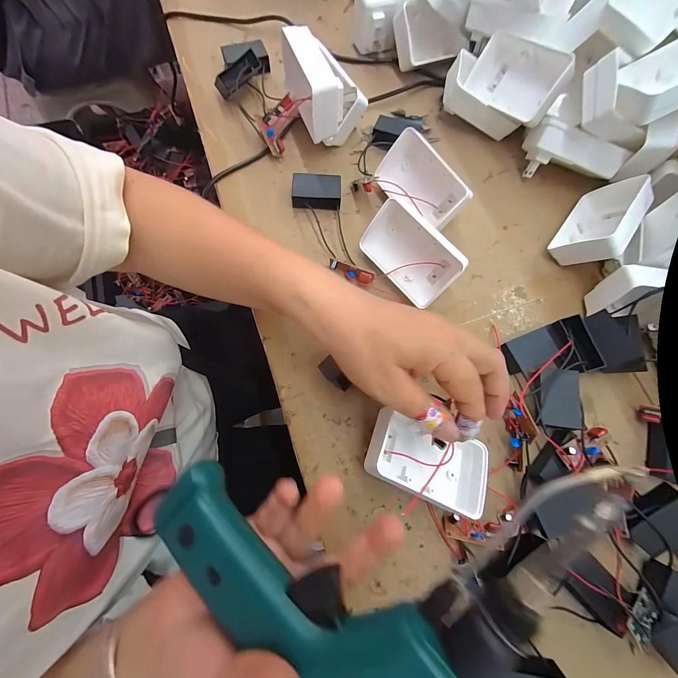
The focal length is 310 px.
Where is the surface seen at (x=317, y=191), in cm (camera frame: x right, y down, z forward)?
(-2.1, -14.6, 30.3)

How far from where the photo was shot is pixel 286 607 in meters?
0.146

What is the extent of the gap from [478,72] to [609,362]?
1.064 ft

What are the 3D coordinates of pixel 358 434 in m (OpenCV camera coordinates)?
(0.016, 0.081, 0.259)

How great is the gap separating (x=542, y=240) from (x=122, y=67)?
3.261 ft

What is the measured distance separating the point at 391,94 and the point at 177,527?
1.509ft

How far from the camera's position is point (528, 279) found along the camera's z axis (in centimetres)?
30.9

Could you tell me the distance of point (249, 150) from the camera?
0.336 meters

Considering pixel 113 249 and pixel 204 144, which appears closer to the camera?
pixel 113 249

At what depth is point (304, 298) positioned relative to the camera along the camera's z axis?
190 millimetres

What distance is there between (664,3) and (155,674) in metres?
0.594

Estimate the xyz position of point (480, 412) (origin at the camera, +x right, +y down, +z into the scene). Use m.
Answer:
(0.085, 0.044, 0.184)

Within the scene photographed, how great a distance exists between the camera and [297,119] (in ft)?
1.102

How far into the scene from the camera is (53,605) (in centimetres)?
18.2

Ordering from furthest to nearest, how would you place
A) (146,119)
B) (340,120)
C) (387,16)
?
(146,119)
(387,16)
(340,120)

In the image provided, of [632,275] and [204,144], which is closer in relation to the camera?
[632,275]

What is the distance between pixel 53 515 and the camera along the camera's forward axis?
0.180 m

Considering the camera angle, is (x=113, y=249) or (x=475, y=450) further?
(x=475, y=450)

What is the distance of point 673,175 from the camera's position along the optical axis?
0.286 metres

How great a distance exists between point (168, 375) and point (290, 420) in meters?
0.112

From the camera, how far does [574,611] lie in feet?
0.744

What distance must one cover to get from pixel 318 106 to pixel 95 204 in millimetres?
202

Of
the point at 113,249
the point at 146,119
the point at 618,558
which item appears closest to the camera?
the point at 113,249
